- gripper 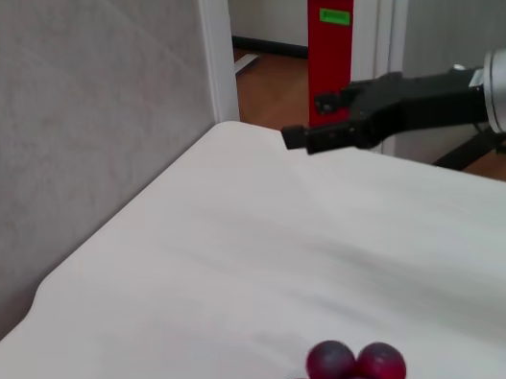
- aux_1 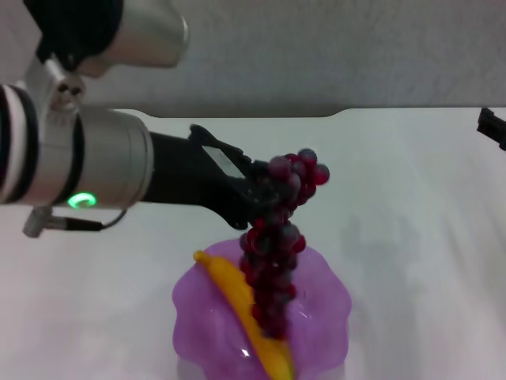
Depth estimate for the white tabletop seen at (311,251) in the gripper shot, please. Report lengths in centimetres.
65.6 cm
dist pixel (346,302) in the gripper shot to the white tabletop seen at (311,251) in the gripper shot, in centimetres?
8.2 cm
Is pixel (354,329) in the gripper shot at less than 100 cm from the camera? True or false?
true
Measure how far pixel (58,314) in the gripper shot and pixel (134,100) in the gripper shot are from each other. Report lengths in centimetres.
28.3 cm
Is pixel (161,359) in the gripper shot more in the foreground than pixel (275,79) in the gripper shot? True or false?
true
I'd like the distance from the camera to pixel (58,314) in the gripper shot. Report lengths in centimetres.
60.6 cm
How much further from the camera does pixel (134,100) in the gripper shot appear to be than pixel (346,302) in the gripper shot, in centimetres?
14.8 cm
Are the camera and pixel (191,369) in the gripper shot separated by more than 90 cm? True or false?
false
